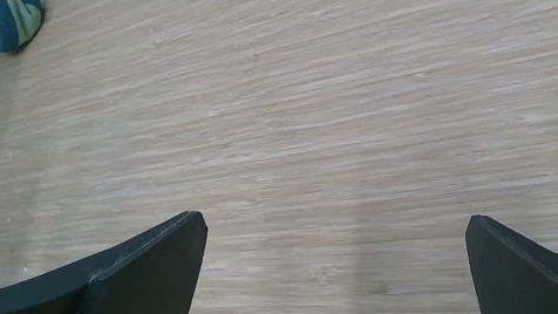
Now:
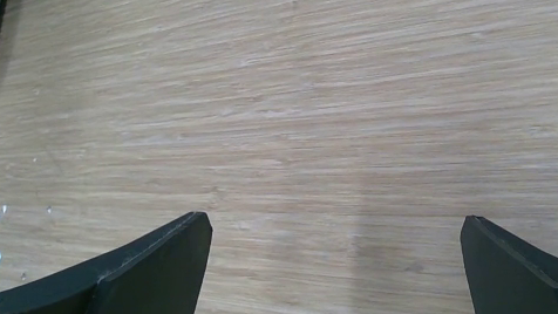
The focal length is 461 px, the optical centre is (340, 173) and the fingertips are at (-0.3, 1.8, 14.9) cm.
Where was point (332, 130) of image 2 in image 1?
[296, 169]
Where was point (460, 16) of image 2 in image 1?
[403, 60]
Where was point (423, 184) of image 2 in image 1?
[382, 212]
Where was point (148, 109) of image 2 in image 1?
[121, 162]
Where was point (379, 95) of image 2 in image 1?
[337, 134]
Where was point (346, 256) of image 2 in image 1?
[317, 285]
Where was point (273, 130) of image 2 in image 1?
[242, 173]
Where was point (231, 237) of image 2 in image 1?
[208, 278]
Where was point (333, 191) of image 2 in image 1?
[301, 226]
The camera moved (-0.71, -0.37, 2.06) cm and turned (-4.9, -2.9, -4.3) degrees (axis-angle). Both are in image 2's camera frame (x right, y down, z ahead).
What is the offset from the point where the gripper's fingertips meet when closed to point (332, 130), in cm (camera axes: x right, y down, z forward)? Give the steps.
Same point in image 1: (296, 169)
Lens distortion: small
Without the rotation = (296, 169) rotated by (4.9, 2.9, 4.3) degrees = (321, 127)
Parallax in x = 321 - 332 = -11 px
Pixels from centre = 321 - 340 = -19 px
Depth = (focal length × move right - pixels from centre × move ahead) / parallax = (461 × (-0.71) - (-19) × 2.06) / (-11) = (-327.31 - (-39.14)) / (-11) = -288.17 / (-11) = 26.2 cm
Right of the camera = (x - centre x) × depth / focal length = (332 - 340) × 26.2 / 461 = -0.5 cm
Down from the camera = (y - centre y) × depth / focal length = (130 - 173) × 26.2 / 461 = -2.4 cm
Offset = (right, down, depth) - fingertips = (-0.5, -2.4, 26.2) - (-0.3, 1.8, 14.9) = (-0.2, -4.2, 11.3) cm
If I closed now, would that point be between the fingertips? no
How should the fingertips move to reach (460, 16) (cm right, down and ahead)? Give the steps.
Same point in image 1: (403, 60)
Lens distortion: small
Without the rotation = (403, 60) rotated by (4.9, 2.9, 4.3) degrees = (439, 22)
Parallax in x = 439 - 460 = -21 px
Pixels from centre = 439 - 340 = 99 px
Depth = (focal length × move right - pixels from centre × move ahead) / parallax = (461 × (-0.71) - 99 × 2.06) / (-21) = (-327.31 - 203.94) / (-21) = -531.25 / (-21) = 25.3 cm
Right of the camera = (x - centre x) × depth / focal length = (460 - 340) × 25.3 / 461 = 6.6 cm
Down from the camera = (y - centre y) × depth / focal length = (16 - 173) × 25.3 / 461 = -8.6 cm
Offset = (right, down, depth) - fingertips = (6.6, -8.6, 25.3) - (-0.3, 1.8, 14.9) = (6.9, -10.4, 10.4) cm
If I closed now, would that point be between the fingertips? no
